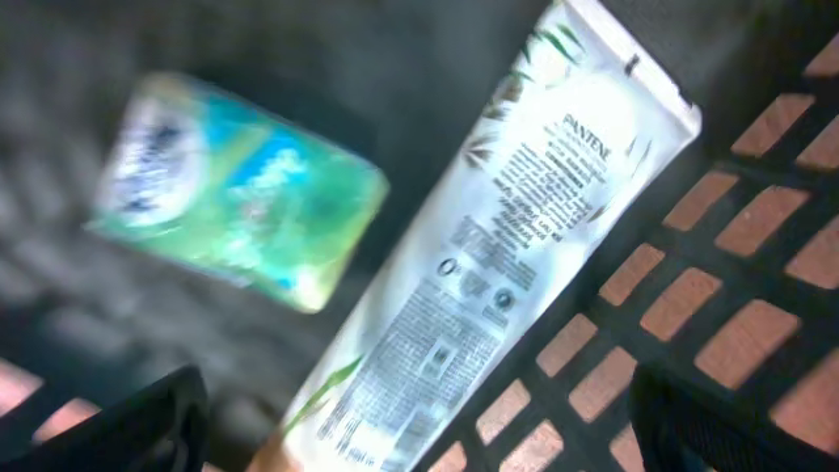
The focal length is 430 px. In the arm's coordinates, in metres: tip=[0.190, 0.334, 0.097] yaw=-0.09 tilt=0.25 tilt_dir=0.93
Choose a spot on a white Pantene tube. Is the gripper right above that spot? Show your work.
White Pantene tube: at (586, 123)
Where the gripper would land: (393, 275)
Error right in the image: about 0.071 m
Error up in the image: about 0.059 m
Image right, in the arm's axes = (cos(yaw), sin(yaw)) = (cos(-0.09), sin(-0.09)) = (0.996, -0.090)
Image up, in the arm's axes = (-sin(yaw), cos(yaw)) = (0.090, 0.996)
Move = error right * image right + error up * image up = 0.071 * (0.996, -0.090) + 0.059 * (0.090, 0.996) = (0.076, 0.052) m
New position = tip + move = (0.190, 0.334) + (0.076, 0.052) = (0.266, 0.386) m
Length of the move = sqrt(0.076^2 + 0.052^2) = 0.092 m
Lined up (within 0.02 m)? 0.092 >= 0.02, so no
